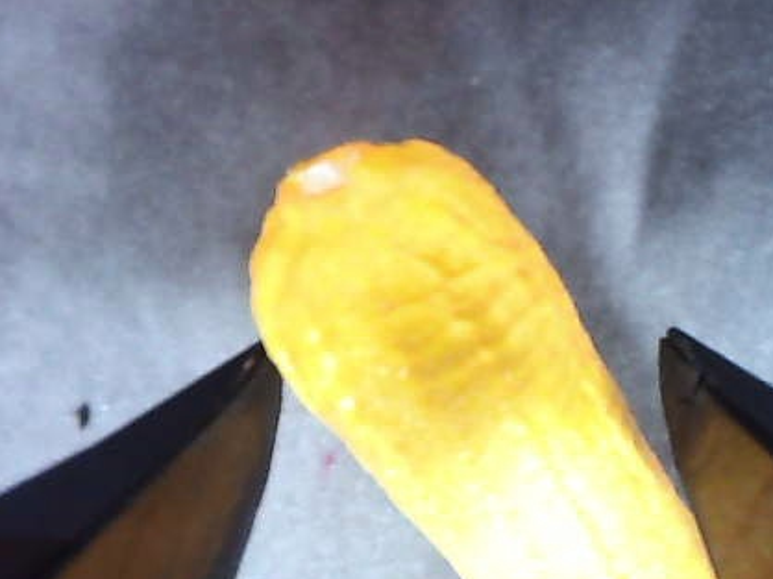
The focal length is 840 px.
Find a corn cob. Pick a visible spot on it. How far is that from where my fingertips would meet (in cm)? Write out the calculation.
Where the fingertips would meet: at (472, 359), depth ≈ 13.3 cm
Corn cob: at (459, 374), depth ≈ 11.6 cm
Forward = object depth - fingertip depth = 11.6 - 13.3 = -1.7 cm
Right of the fingertips ≈ -0.2 cm
Down from the fingertips ≈ -0.1 cm
Distance = √(forward² + right² + down²) = √((-1.7)² + (-0.2)² + (-0.1)²) = 1.7 cm
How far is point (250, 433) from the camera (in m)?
0.114
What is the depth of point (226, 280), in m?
0.146
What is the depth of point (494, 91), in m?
0.148
